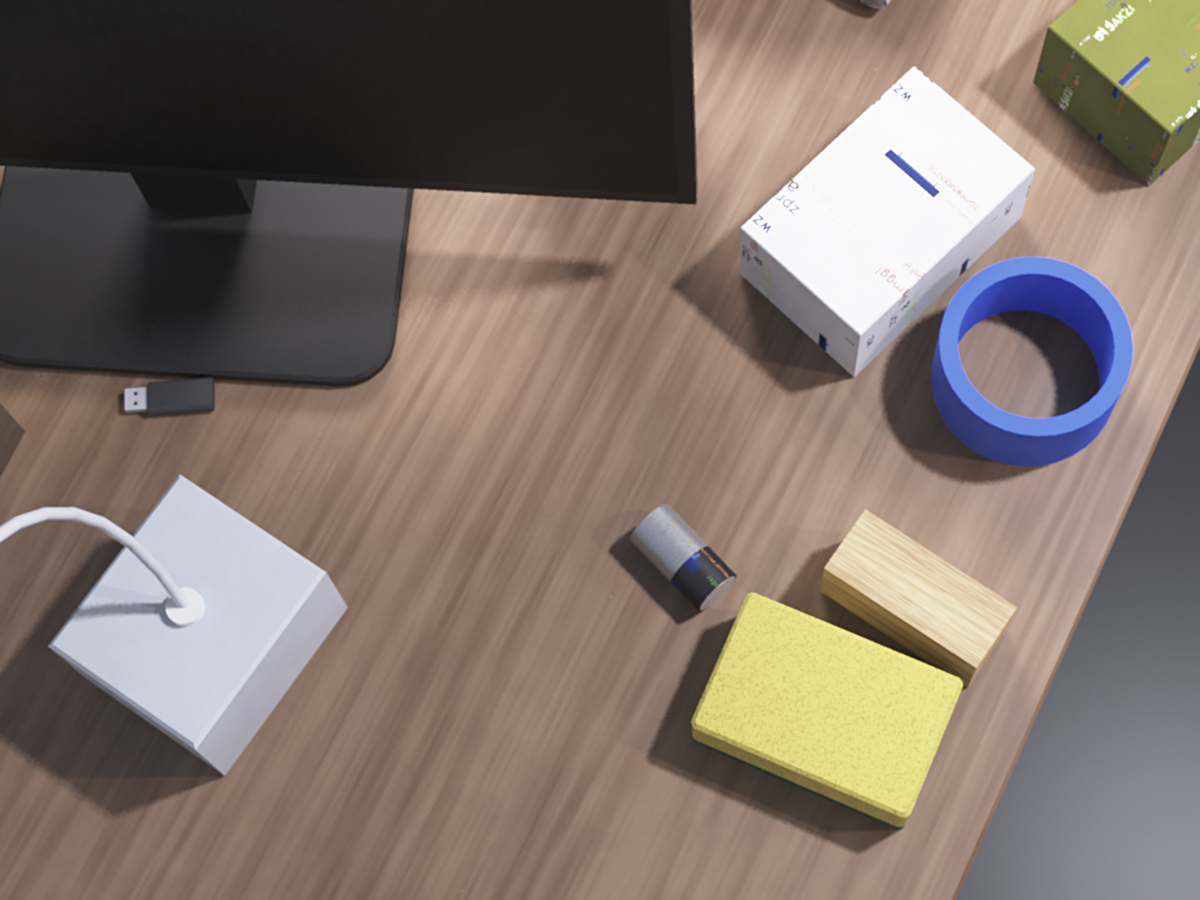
how far the block seen at (916, 598) from the plug seen at (172, 397)
(Unit: centimetres) Answer: Approx. 39.3 cm
Estimate, in the real 3D scene, the distance from point (1022, 591) to the sponge seen at (825, 710). (Unit: centimetres) Answer: Approx. 12.6 cm
Could you work out the distance between point (833, 663) and point (187, 184)? (Unit: centimetres) Answer: Approx. 41.1 cm
